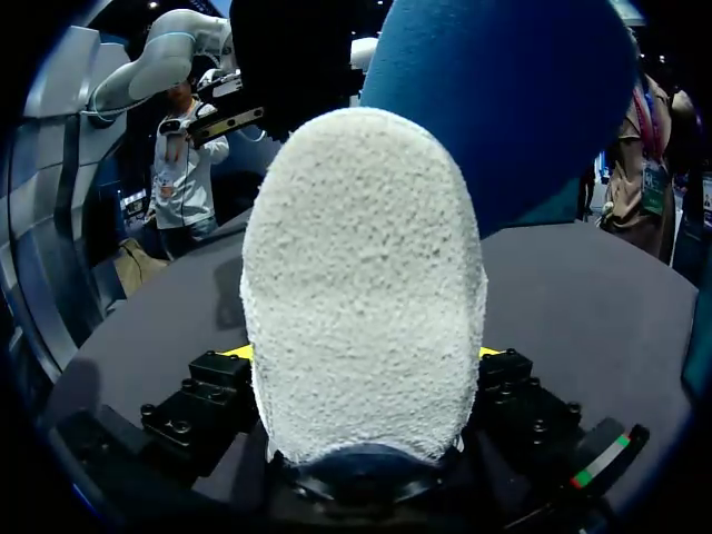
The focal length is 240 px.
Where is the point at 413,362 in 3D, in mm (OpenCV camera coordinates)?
(12, 24, 49)

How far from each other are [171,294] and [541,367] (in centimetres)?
40.3

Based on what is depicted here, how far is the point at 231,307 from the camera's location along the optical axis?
0.215 meters

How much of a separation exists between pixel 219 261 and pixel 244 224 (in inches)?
10.57

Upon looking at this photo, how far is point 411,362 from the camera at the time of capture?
0.049 m

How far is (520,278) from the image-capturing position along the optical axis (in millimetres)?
223

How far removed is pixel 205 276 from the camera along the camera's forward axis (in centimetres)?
28.8

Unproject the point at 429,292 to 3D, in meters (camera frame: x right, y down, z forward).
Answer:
(0.015, 0.008, 0.051)

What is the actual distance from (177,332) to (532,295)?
0.358m

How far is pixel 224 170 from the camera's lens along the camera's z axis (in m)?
2.184

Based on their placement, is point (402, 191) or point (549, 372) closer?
point (402, 191)

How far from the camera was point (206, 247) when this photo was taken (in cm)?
41.6

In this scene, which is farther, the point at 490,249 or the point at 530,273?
the point at 490,249

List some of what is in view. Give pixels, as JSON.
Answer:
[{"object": "insole", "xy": [501, 100]}]

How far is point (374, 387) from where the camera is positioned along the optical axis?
0.048 metres

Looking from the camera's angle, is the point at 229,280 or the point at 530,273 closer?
the point at 530,273

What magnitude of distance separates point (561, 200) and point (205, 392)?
24.06 inches

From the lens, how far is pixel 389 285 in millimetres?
50
